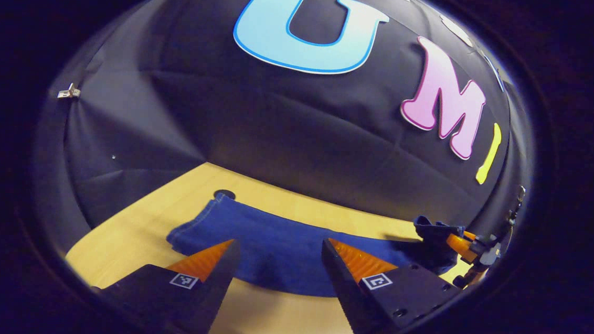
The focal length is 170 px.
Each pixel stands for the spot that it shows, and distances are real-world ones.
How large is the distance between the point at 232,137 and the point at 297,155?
0.565 feet

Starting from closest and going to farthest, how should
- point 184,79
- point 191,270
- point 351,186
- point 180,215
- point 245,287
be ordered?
point 191,270
point 245,287
point 180,215
point 184,79
point 351,186

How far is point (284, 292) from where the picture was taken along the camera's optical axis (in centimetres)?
16.8

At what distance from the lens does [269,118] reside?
353 millimetres

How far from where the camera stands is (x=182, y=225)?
21.7cm

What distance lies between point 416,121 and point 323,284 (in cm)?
41.5

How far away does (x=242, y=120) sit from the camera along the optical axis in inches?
14.26

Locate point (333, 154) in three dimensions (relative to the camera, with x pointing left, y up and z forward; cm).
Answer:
(-8.7, 3.4, 39.1)

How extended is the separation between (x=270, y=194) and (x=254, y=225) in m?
0.141

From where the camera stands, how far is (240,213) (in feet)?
1.003

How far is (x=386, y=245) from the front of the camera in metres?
0.335

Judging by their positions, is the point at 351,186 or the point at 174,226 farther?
the point at 351,186

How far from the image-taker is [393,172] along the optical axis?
39.7cm

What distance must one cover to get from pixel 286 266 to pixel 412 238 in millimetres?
441

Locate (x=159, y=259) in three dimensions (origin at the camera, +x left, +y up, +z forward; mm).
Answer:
(183, -147, 136)

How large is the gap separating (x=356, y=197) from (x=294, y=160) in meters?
0.220

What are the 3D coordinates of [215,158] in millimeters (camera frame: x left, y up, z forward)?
(238, 28, 450)

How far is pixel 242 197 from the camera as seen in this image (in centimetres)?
36.7

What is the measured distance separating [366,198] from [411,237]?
234 mm

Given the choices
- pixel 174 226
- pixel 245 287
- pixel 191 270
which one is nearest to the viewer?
pixel 191 270

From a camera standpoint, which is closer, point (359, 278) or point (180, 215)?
point (359, 278)

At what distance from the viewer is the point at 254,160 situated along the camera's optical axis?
17.11 inches

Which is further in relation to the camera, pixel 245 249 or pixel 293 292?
pixel 245 249
